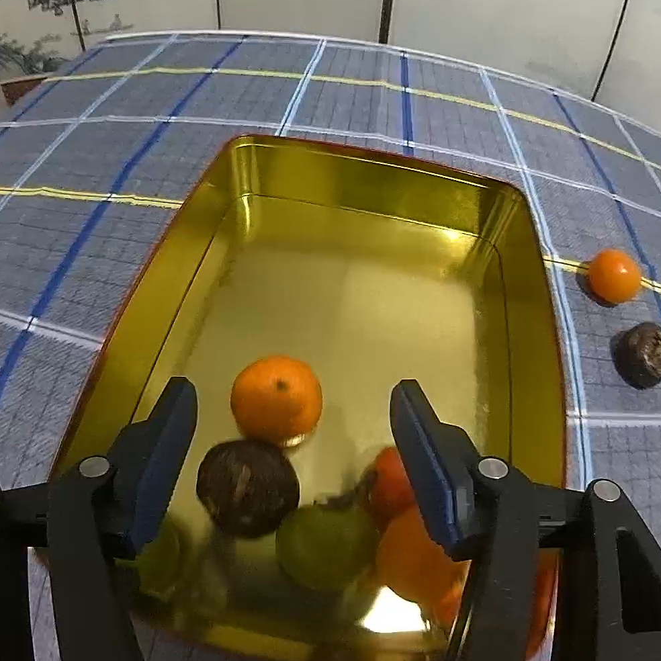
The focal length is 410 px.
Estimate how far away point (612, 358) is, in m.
0.191
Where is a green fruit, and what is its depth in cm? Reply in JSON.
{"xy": [326, 545], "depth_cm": 11.6}
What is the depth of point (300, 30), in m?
0.836
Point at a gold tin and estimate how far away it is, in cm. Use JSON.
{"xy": [357, 167], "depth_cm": 23.1}
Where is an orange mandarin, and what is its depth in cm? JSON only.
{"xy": [277, 398], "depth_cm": 15.3}
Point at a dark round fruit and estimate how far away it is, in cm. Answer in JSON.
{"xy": [246, 488], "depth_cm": 13.2}
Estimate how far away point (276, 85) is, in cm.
37.6
